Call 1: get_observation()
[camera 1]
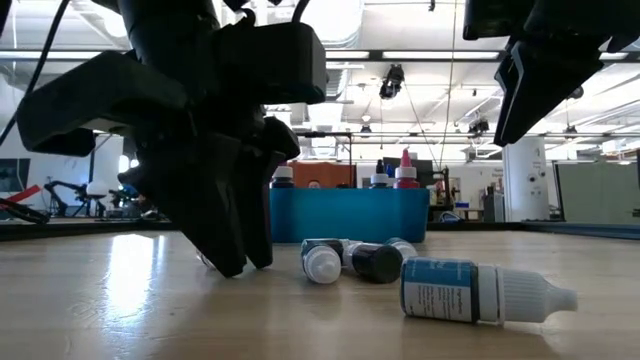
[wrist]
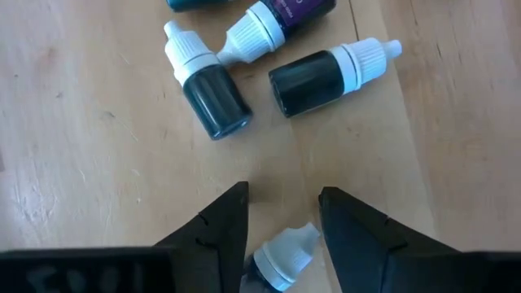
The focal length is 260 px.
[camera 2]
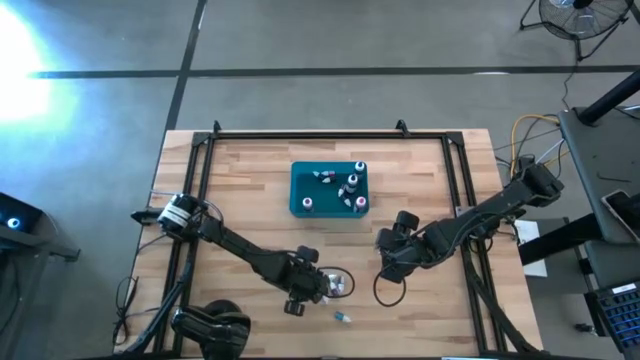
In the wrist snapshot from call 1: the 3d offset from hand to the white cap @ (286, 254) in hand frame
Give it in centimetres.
Left 0.1 centimetres, down 1.7 centimetres and back 1.5 centimetres.
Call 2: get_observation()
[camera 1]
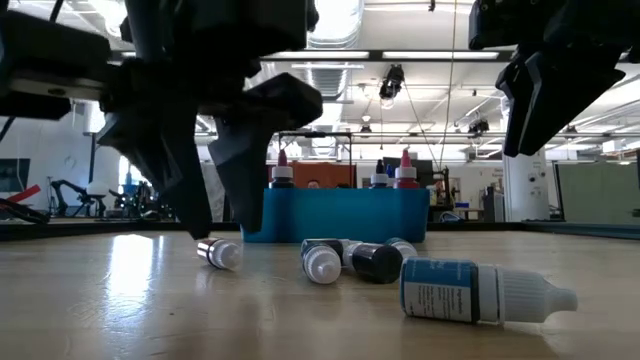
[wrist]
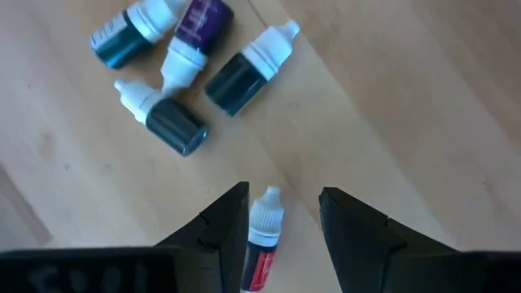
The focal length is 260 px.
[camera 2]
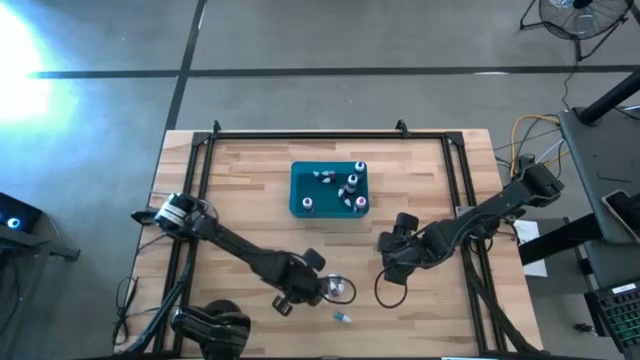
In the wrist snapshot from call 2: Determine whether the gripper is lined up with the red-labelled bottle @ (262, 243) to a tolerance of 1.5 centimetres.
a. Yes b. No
b
